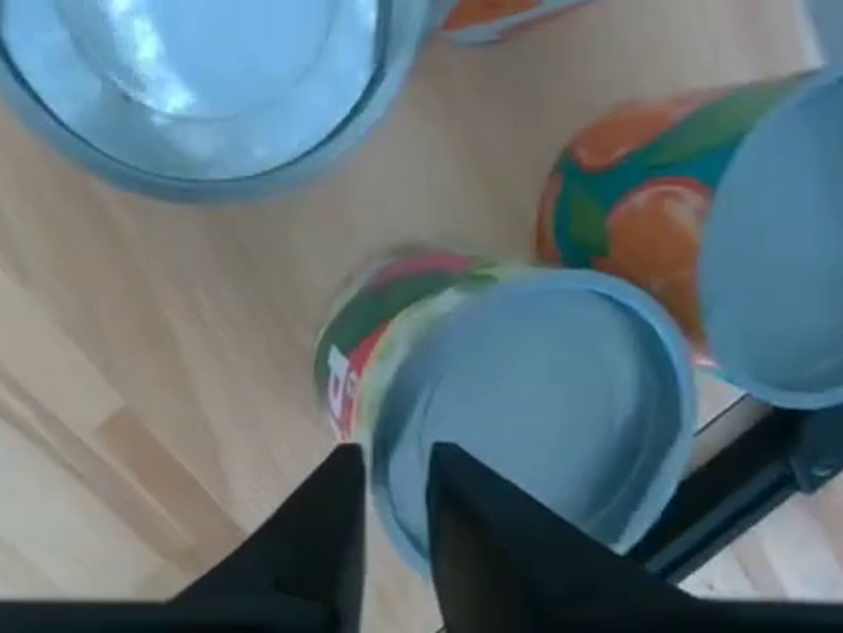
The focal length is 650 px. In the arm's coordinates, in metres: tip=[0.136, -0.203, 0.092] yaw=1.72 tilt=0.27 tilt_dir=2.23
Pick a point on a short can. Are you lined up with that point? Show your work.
Short can: at (546, 400)
Going straight down, the gripper lands at: (387, 464)
Error right in the picture ≈ 0.035 m
Error up in the picture ≈ 0.007 m
Picture right, in the arm's axes = (cos(yaw), sin(yaw)) = (cos(1.72), sin(1.72)) = (-0.149, 0.989)
Picture up, in the arm's axes = (-sin(yaw), cos(yaw)) = (-0.989, -0.149)
Move = error right × picture right + error up × picture up = 0.035 × (-0.149, 0.989) + 0.007 × (-0.989, -0.149) = (-0.012, 0.034) m
Goal = tip + move = (0.136, -0.203) + (-0.012, 0.034) = (0.124, -0.169) m
Length of the move = √((-0.012)² + 0.034²) = 0.036 m
Lined up (within 0.02 m)? 0.036 ≥ 0.02, so no
